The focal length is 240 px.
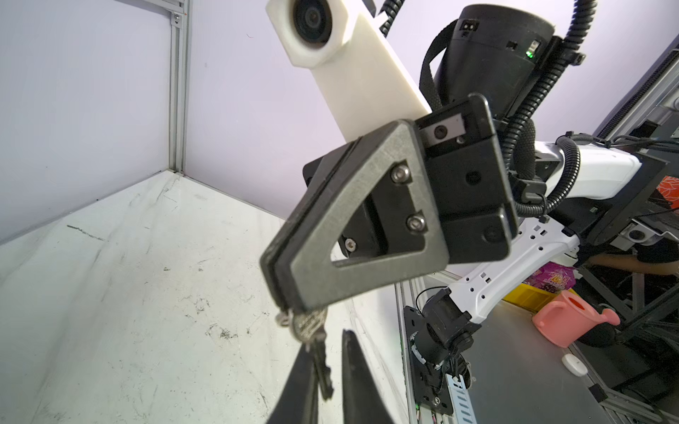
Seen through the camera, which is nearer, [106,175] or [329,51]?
[329,51]

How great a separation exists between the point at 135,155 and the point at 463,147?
0.744m

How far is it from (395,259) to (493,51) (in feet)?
0.457

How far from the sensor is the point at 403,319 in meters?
0.558

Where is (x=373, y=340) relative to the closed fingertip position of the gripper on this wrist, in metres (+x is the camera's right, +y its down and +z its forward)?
(0.082, 0.201, 0.392)

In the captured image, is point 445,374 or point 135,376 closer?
point 135,376

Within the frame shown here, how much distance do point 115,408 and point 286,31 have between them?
0.421 metres

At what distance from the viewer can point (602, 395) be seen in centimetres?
57.5

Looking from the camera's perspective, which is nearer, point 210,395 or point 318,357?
point 318,357

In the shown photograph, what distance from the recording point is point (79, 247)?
42.1 cm

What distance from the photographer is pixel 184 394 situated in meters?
0.317

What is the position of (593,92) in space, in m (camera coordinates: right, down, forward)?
(0.604, -0.253, 0.554)

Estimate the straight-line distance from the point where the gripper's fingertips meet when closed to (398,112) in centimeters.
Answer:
10.5

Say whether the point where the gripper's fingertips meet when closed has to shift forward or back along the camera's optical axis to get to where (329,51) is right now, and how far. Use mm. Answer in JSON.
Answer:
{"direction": "forward", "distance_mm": 19}

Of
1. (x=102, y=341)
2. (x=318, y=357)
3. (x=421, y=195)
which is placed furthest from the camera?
(x=102, y=341)

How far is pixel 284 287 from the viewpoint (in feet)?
0.221

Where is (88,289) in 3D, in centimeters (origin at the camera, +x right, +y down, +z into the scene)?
(-38.4, 11.9, 37.3)

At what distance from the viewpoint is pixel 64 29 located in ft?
1.236

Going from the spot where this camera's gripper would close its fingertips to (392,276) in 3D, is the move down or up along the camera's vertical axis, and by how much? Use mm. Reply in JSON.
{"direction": "up", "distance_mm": 27}

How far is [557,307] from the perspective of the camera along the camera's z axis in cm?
67.4

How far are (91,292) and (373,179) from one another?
1.648 ft

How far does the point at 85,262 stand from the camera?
1.326 ft

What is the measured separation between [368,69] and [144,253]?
53.2 centimetres

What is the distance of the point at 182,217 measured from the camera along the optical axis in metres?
0.564

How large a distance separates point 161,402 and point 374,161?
15.80 inches

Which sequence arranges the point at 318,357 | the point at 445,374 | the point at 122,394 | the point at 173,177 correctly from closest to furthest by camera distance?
the point at 318,357 → the point at 122,394 → the point at 445,374 → the point at 173,177

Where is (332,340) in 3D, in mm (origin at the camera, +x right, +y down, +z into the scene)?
(-3, 233, 453)
